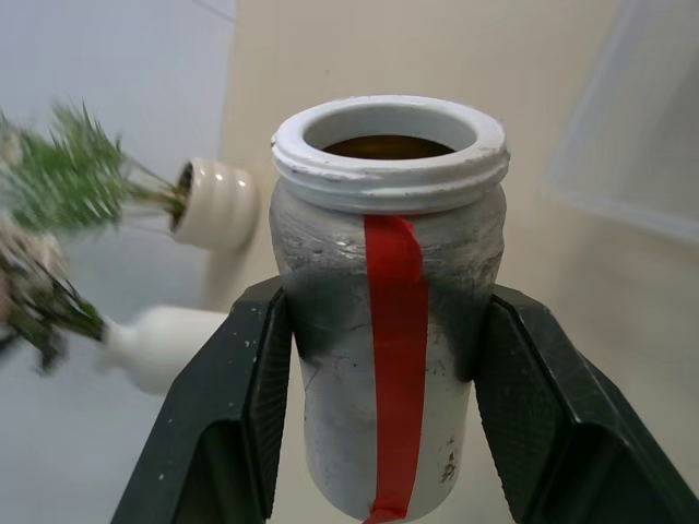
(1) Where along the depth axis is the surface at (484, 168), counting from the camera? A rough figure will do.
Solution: 7cm
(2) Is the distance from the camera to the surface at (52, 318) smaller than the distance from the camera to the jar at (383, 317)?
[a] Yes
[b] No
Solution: b
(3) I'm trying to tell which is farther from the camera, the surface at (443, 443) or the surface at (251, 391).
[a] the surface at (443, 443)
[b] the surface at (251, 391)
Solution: a
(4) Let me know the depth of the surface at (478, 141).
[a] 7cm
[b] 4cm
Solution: a
